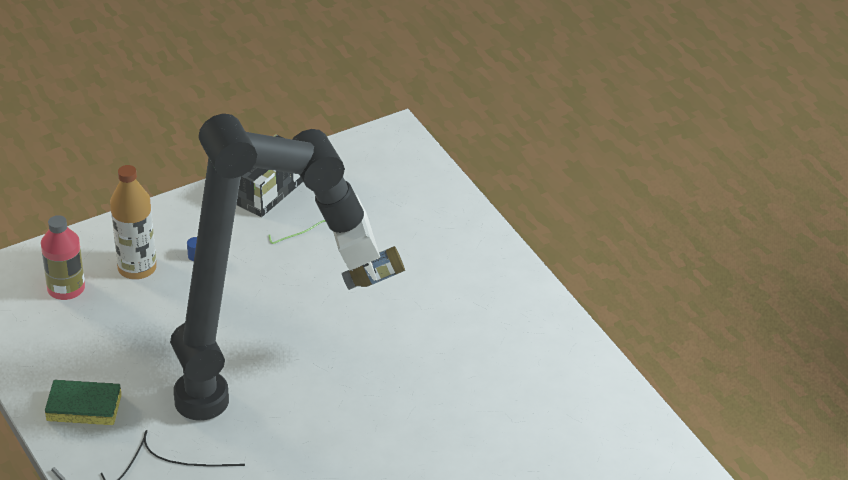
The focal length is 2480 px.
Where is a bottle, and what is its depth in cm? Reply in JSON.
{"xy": [380, 267], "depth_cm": 389.9}
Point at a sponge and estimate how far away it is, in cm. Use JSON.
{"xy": [83, 402], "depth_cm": 392.2}
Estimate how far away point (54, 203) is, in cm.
563.1
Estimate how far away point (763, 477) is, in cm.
499.5
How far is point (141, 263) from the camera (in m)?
4.15
